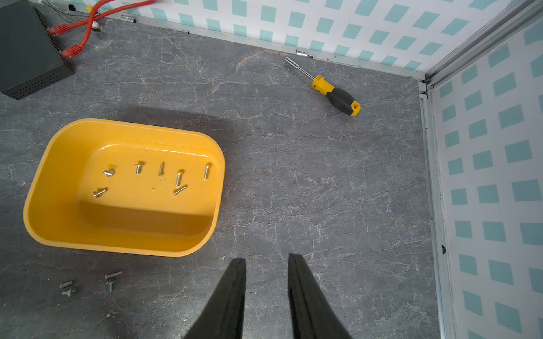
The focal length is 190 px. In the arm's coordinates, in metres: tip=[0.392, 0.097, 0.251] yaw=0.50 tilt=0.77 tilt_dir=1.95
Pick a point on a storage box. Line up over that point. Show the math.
Storage box: pixel (118, 245)
Going straight down, the gripper lands at: (252, 240)
Offset right in the picture ≈ -0.184 m
Offset up in the picture ≈ -0.003 m
Picture right, in the arm's axes = (cos(yaw), sin(yaw)) = (cos(0.50), sin(0.50)) = (0.878, 0.479)
Picture up, in the arm's axes = (-sin(yaw), cos(yaw)) = (-0.479, 0.878)
Move = offset right * picture right + offset up * picture up = -0.184 * (0.878, 0.479) + (-0.003) * (-0.479, 0.878) = (-0.160, -0.091) m
New position = tip + move = (0.392, 0.097) + (-0.160, -0.091) = (0.232, 0.006) m
Distance to move = sqrt((-0.160)^2 + (-0.091)^2) = 0.184 m
Lined up before moving (within 0.02 m)? 0.184 >= 0.02, so no
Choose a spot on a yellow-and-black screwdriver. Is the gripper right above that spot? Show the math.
Yellow-and-black screwdriver: pixel (334, 93)
Going straight down, the gripper lands at: (252, 240)
Offset right in the picture ≈ 0.156 m
Offset up in the picture ≈ 0.263 m
Picture right, in the arm's axes = (cos(yaw), sin(yaw)) = (cos(0.50), sin(0.50)) = (0.878, 0.479)
Picture up, in the arm's axes = (-sin(yaw), cos(yaw)) = (-0.479, 0.878)
Move = offset right * picture right + offset up * picture up = 0.156 * (0.878, 0.479) + 0.263 * (-0.479, 0.878) = (0.011, 0.306) m
New position = tip + move = (0.392, 0.097) + (0.011, 0.306) = (0.403, 0.403) m
Distance to move = sqrt(0.011^2 + 0.306^2) = 0.306 m
Lined up (within 0.02 m)? 0.306 >= 0.02, so no
